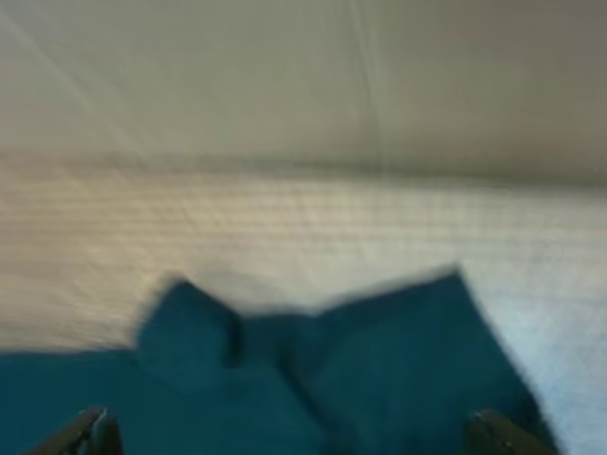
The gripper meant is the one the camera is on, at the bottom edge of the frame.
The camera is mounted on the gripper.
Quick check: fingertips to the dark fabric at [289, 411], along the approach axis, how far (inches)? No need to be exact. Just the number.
5
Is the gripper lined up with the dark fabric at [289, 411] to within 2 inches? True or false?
False.
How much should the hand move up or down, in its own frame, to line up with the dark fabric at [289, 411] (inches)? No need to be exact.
4 down
